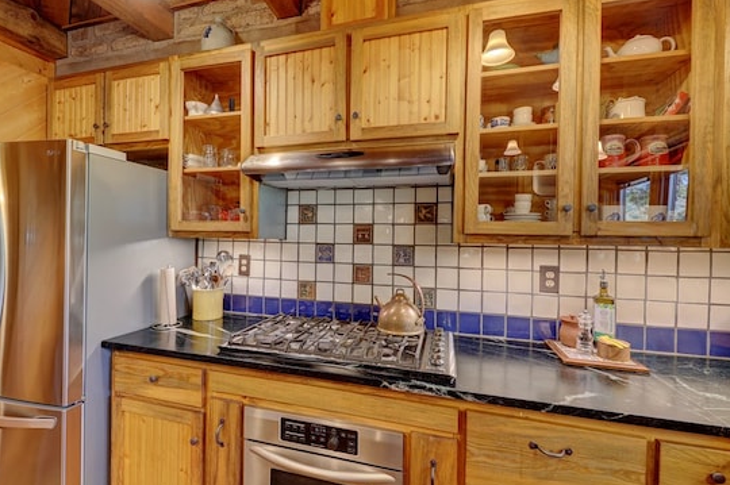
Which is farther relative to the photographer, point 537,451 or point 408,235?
point 408,235

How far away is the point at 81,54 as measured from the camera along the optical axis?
2.31 metres

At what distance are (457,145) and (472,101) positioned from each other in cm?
17

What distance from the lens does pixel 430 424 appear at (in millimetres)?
1132

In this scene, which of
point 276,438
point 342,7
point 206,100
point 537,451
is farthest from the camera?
point 206,100

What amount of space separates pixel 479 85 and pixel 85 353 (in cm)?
181

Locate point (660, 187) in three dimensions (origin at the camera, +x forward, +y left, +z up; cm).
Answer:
(126, -100, 19)

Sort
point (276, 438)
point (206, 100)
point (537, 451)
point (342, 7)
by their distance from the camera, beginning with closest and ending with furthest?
point (537, 451), point (276, 438), point (342, 7), point (206, 100)

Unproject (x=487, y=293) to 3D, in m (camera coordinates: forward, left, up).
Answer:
(1.66, -0.55, -0.23)

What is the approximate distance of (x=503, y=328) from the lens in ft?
5.38

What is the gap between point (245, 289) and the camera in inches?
78.2

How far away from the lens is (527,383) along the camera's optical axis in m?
1.17

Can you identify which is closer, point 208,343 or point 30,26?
point 208,343

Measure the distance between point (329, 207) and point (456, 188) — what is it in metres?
0.71

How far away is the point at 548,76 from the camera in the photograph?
4.45 ft

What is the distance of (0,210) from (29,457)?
0.97 meters

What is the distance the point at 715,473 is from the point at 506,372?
52 centimetres

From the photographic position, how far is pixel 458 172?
1.38m

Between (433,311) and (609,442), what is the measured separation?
0.83 meters

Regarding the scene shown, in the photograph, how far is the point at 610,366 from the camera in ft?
4.28

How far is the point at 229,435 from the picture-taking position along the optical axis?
1.31m

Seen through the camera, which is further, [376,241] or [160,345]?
[376,241]

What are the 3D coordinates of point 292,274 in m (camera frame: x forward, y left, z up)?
(1.91, 0.39, -0.17)
